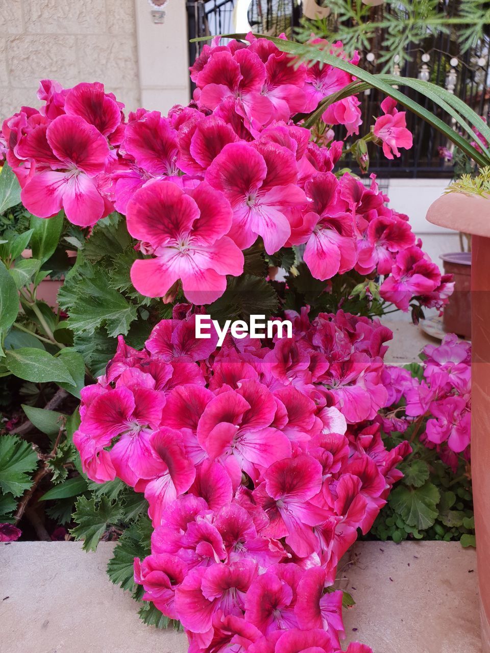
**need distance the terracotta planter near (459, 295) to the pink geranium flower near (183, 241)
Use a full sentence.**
The vector from the terracotta planter near (459, 295) to the pink geranium flower near (183, 241) has a length of 96.9 cm.

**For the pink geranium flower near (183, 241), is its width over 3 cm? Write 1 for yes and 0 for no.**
1

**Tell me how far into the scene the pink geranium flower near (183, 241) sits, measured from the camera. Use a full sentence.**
Seen from the camera, the pink geranium flower near (183, 241) lies at a depth of 41.3 cm.

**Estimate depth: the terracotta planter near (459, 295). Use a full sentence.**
In this image, the depth of the terracotta planter near (459, 295) is roughly 130.5 cm.

